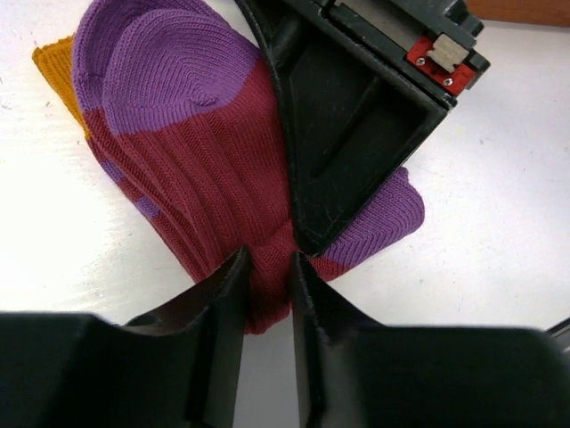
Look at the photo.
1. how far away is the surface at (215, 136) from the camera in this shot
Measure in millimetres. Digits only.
144
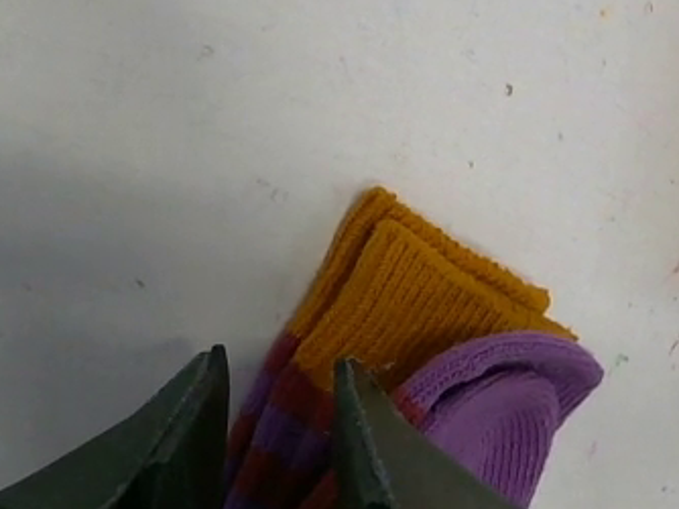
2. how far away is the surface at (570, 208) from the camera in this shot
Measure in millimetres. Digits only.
235
